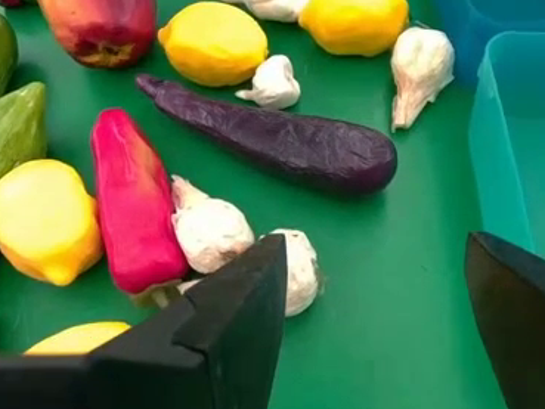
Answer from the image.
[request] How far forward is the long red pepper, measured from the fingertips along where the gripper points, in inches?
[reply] Still 5.0 inches.
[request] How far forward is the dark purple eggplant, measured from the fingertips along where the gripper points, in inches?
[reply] Still 6.5 inches.
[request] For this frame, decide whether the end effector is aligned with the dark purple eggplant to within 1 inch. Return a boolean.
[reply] false
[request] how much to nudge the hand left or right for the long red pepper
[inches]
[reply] Probably 4.2 inches left.
